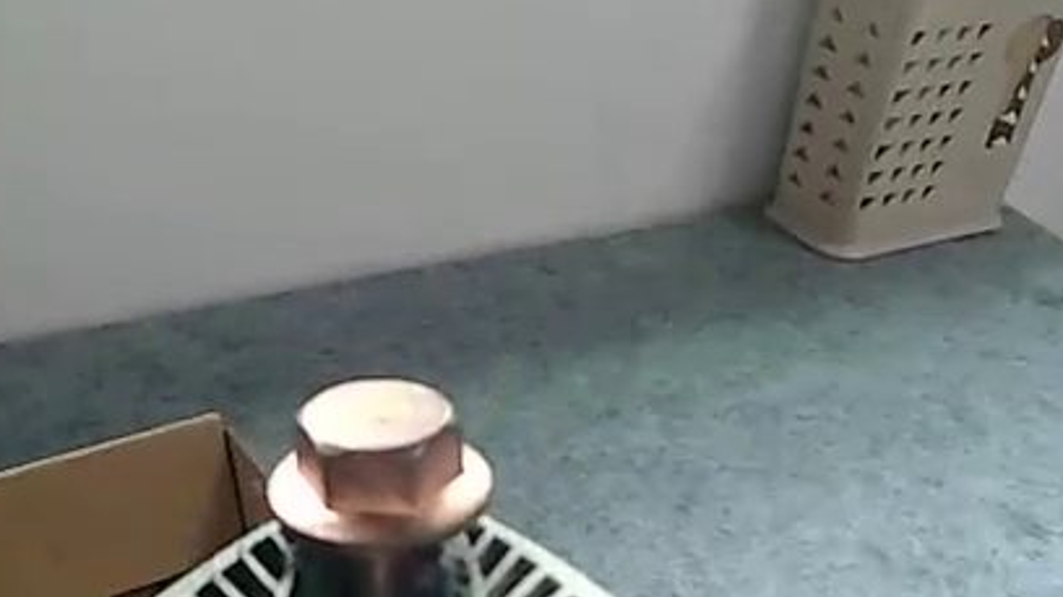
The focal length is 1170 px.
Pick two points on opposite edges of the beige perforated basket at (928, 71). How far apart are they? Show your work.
Physical span ≈ 13.9 cm
Opposite edges: (804, 72), (1030, 125)
Span in the image = √((1030 − 804)² + (125 − 72)²) = 232 px
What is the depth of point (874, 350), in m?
0.583
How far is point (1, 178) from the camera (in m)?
0.480
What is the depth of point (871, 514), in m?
0.471
